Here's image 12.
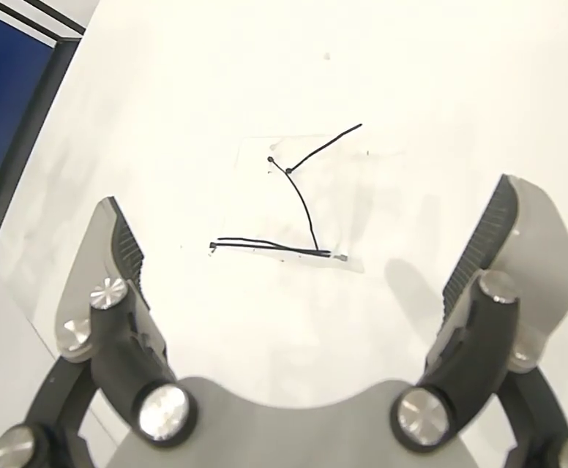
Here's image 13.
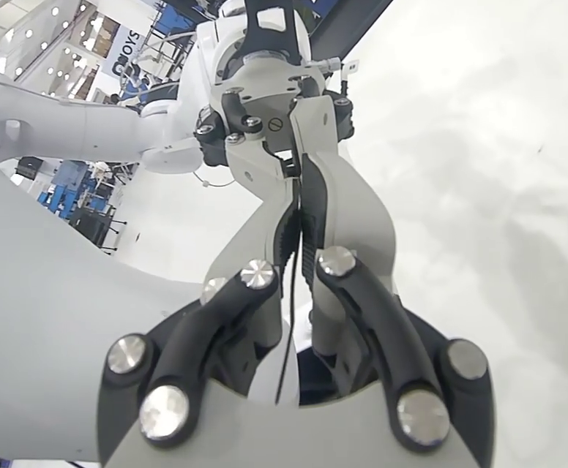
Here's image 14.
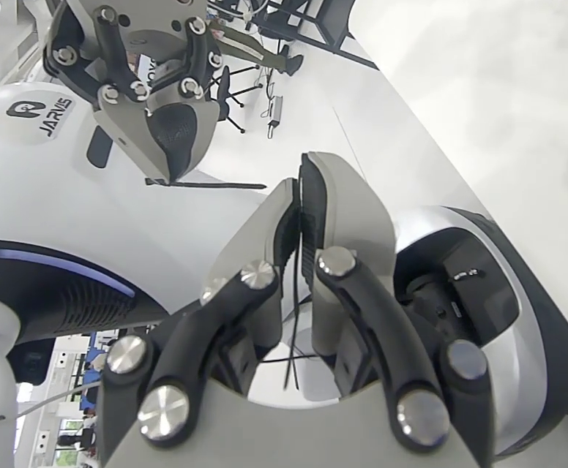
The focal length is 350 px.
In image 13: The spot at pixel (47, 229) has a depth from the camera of 35.6 cm.
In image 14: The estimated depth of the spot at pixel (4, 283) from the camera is 31.3 cm.
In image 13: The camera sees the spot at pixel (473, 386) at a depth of 7.1 cm.
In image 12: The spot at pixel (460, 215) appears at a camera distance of 21.6 cm.
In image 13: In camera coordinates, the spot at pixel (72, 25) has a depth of 483.0 cm.
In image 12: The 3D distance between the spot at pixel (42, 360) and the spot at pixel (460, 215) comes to 178.8 cm.
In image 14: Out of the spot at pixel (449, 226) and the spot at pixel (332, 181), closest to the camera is the spot at pixel (332, 181).
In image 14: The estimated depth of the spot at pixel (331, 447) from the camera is 6.0 cm.
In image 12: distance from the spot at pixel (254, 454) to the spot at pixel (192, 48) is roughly 42.7 cm
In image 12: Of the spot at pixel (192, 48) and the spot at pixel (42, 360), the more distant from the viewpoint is the spot at pixel (42, 360).
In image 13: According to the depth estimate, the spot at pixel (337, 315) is 8.7 cm from the camera.
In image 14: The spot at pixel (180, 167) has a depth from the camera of 17.7 cm.
